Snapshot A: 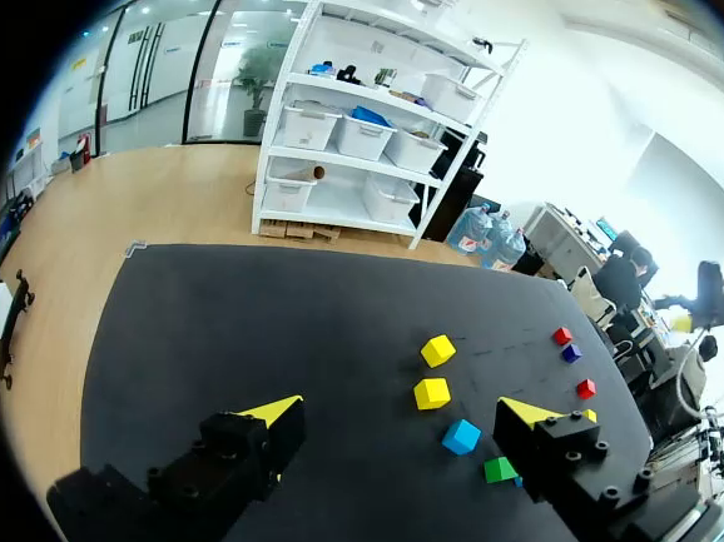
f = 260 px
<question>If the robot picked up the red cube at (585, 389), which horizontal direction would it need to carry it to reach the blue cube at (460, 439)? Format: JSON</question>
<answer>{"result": "left"}</answer>
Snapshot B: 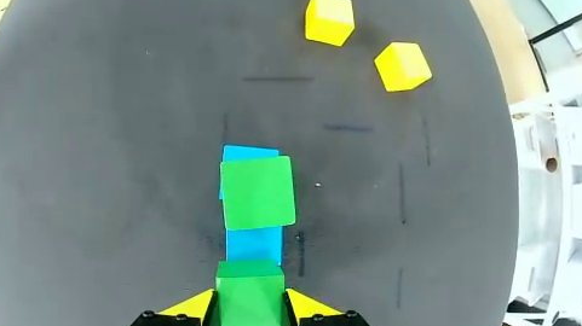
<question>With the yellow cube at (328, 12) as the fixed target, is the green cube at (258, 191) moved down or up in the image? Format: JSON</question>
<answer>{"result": "up"}</answer>
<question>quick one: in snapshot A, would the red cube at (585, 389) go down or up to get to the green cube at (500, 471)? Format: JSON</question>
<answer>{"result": "down"}</answer>
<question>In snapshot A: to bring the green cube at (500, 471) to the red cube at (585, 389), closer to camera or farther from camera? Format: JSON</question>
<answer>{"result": "farther"}</answer>
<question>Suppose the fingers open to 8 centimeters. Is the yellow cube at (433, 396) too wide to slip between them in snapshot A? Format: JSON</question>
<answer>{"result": false}</answer>
